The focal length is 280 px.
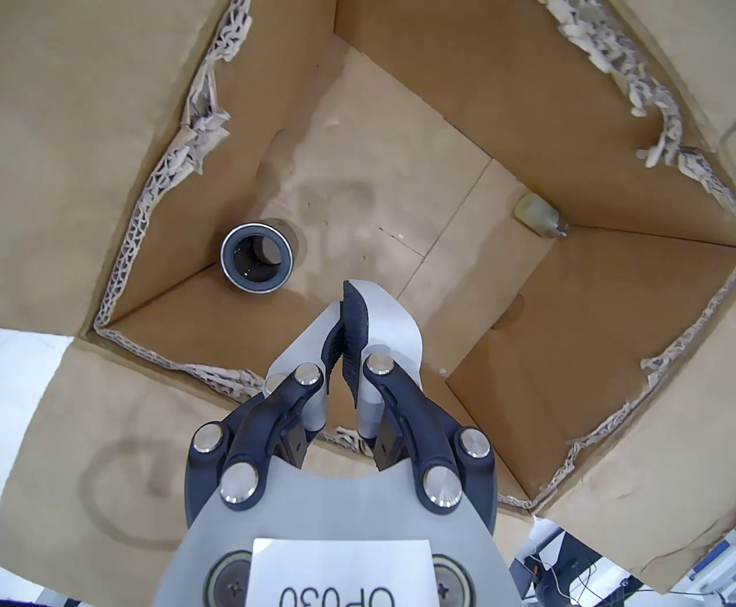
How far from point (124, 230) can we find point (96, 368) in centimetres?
5.9

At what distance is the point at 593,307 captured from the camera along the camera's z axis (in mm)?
217

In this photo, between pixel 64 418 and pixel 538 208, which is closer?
pixel 64 418

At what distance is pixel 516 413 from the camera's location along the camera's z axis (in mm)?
237

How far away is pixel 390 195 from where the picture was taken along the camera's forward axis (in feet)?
0.842

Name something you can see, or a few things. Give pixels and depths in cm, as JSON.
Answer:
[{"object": "black tube", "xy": [257, 264], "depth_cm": 22.6}, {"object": "box", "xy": [115, 115], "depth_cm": 8.7}, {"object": "small pale bottle", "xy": [537, 215], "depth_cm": 25.3}]

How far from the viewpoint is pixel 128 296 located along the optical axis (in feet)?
0.417

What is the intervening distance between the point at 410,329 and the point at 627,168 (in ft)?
0.614

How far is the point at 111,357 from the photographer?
11.7 centimetres

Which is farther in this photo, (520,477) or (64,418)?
(520,477)

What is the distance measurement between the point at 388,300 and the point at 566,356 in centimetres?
20.7

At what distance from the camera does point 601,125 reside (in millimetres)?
137

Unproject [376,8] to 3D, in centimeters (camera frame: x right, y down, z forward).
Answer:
(1.9, -18.1, 15.7)

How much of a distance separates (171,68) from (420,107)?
0.215 meters

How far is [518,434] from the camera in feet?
0.742

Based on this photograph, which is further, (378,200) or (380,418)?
(378,200)

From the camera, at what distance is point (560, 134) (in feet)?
0.541

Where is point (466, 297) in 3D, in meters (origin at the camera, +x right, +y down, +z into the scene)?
(0.129, -0.002, 0.295)
